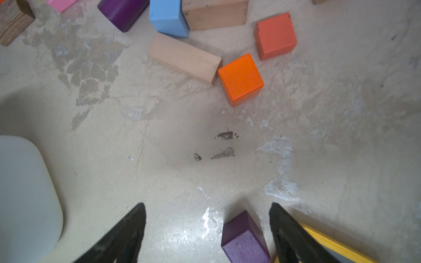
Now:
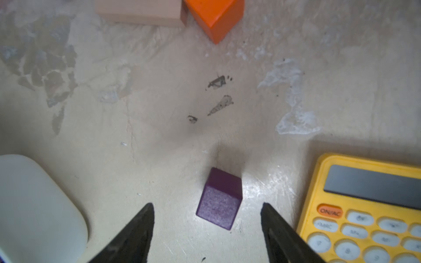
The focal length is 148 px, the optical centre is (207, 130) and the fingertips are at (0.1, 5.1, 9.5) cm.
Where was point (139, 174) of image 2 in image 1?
[134, 190]
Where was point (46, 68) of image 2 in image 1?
[87, 74]
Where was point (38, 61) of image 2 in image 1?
[83, 67]
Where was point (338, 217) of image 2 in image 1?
out of view
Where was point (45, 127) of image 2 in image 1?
[65, 120]
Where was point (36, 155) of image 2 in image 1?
[42, 143]
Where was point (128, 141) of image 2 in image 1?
[136, 157]
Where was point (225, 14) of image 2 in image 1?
[246, 95]
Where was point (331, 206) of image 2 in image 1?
out of view
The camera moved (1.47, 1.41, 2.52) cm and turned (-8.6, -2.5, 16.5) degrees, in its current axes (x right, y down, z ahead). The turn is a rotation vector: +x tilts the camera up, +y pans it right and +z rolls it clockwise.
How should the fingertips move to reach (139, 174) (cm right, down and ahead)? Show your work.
Same point in image 1: (134, 190)
Lens distortion: small
With the camera's turn undone = (134, 190) rotated by (8.6, 2.5, -16.5) degrees = (161, 181)
Shift in x = 161 - 139 = 22 px
Pixels from centre = 161 - 207 = -46 px
Depth = (focal length * move right - pixels from centre * move ahead) / shift = (148 * 1.47 - (-46) * 2.52) / 22 = (217.56 - (-115.92)) / 22 = 333.48 / 22 = 15.2 cm
Right of the camera ≈ -7.1 cm
Down from the camera ≈ 4.2 cm
Offset = (right, down, depth) - fingertips = (-7.1, 4.2, 15.2) - (0.1, 5.1, 9.5) = (-7.2, -0.9, 5.7) cm
Would closing now pinch that exact spot? no
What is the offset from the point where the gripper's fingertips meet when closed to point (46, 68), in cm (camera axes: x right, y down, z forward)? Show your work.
Same point in image 1: (87, 74)
Lens distortion: small, but non-square pixels can throw off triangulation
Estimated depth ≈ 15.9 cm
Right of the camera ≈ -17.4 cm
Down from the camera ≈ -6.2 cm
Offset = (right, down, depth) - fingertips = (-17.4, -6.2, 15.9) - (0.1, 5.1, 9.5) = (-17.5, -11.3, 6.4) cm
Would closing now pinch that exact spot? no
